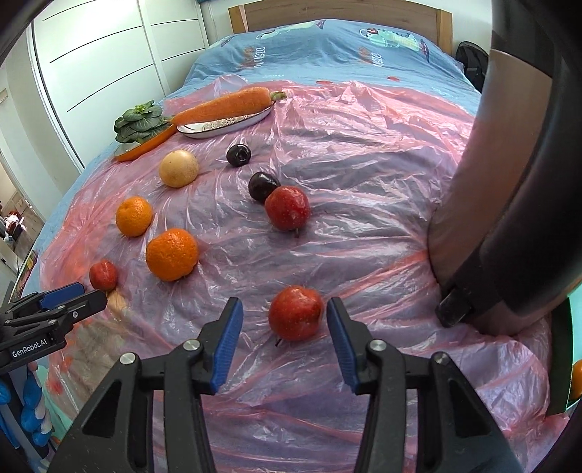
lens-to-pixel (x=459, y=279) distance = 11 cm
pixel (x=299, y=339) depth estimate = 12 cm
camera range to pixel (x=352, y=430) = 8 cm
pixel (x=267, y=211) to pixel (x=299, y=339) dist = 10 cm
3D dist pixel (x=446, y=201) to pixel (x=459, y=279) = 7 cm
